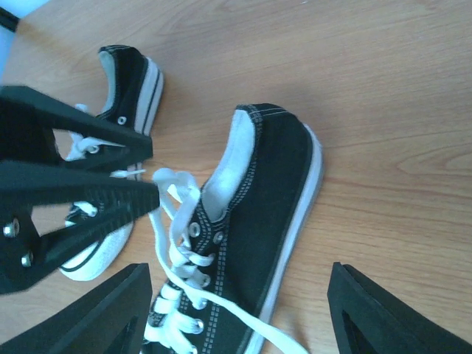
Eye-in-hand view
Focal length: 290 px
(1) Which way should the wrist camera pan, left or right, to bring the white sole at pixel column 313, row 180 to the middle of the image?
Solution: Right
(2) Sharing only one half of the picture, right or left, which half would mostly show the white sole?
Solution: Right
